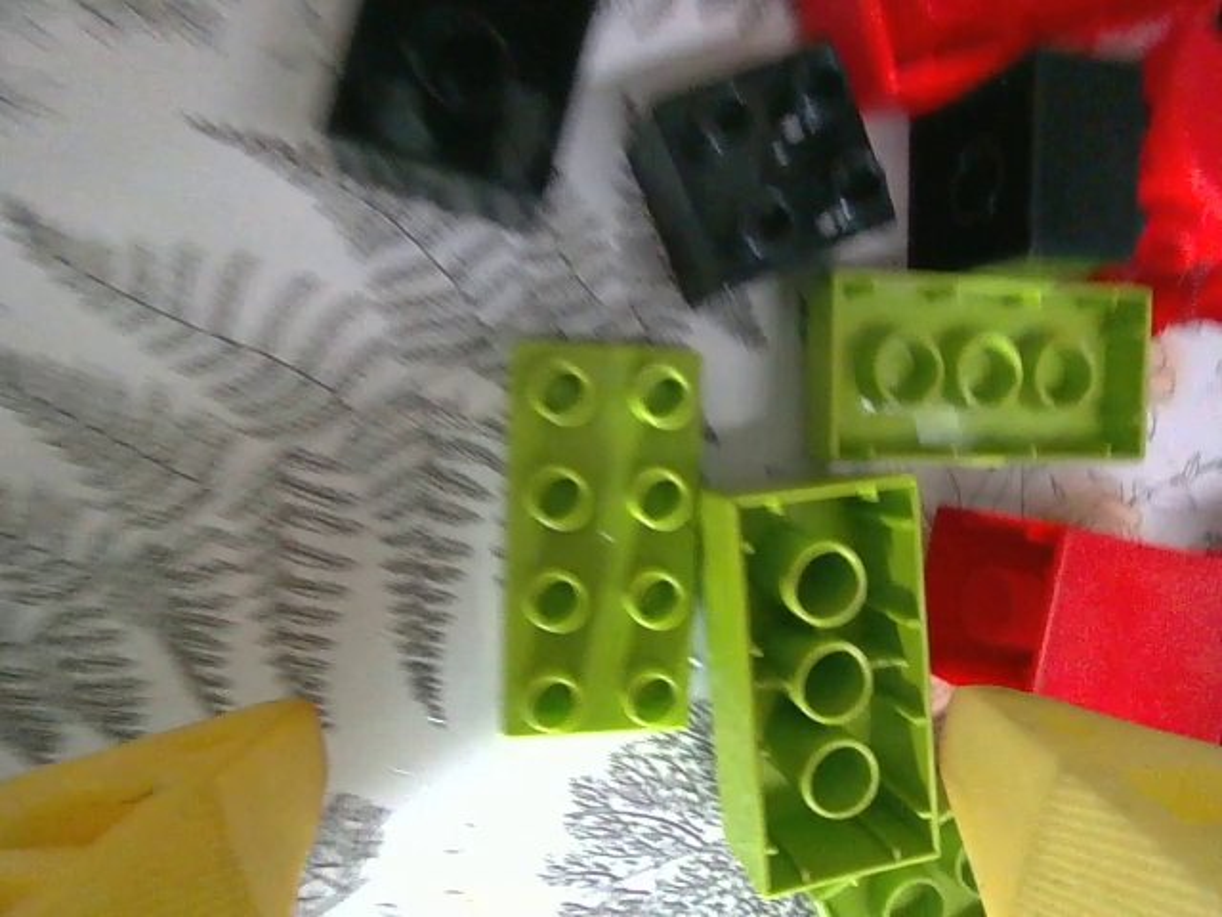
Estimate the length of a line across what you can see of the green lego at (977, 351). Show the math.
True size ≈ 3.3 cm
Edge pixels: (976, 463), (979, 274)
Size in pixels = √((979 - 976)² + (463 - 274)²) = 189 px
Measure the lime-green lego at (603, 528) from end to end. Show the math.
True size ≈ 6.1 cm
Edge pixels: (598, 731), (608, 347)
Size in pixels = √((608 - 598)² + (731 - 347)²) = 384 px
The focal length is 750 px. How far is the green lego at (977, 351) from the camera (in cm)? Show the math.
Depth = focal length · true size / size in pixels = 750 · 3.3 / 189 = 13.1 cm
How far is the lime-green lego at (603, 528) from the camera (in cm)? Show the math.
Depth = focal length · true size / size in pixels = 750 · 6.1 / 384 = 11.9 cm
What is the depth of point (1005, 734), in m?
0.078
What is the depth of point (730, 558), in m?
0.112
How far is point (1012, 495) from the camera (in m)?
0.146
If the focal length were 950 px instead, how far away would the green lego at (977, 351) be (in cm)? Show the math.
Depth = focal length · true size / size in pixels = 950 · 3.3 / 189 = 16.6 cm
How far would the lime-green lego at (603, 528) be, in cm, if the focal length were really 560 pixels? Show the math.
Depth = focal length · true size / size in pixels = 560 · 6.1 / 384 = 8.9 cm
